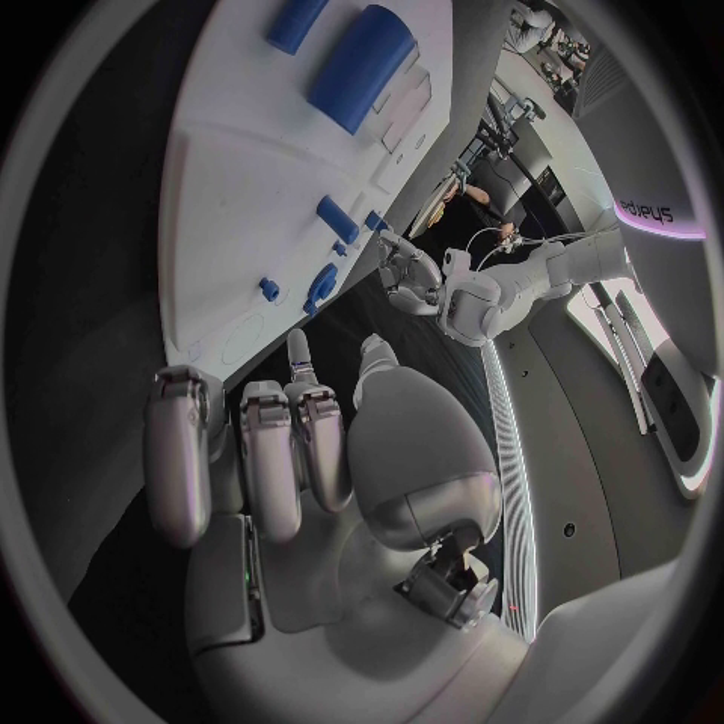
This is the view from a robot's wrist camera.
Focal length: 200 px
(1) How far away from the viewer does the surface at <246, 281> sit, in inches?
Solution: 5.2 inches
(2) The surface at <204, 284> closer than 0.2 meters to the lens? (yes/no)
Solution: yes
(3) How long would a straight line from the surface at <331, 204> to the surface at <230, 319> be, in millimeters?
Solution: 112 millimeters
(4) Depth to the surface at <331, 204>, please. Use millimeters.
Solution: 150 millimeters
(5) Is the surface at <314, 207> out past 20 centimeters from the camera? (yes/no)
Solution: no
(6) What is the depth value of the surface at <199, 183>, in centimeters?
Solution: 5.7 centimeters
